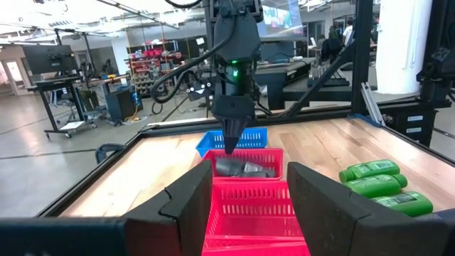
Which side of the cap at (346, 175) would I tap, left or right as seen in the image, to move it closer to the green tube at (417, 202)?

left

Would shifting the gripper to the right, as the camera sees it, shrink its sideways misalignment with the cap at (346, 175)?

yes

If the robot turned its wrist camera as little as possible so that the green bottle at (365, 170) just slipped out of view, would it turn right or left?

left

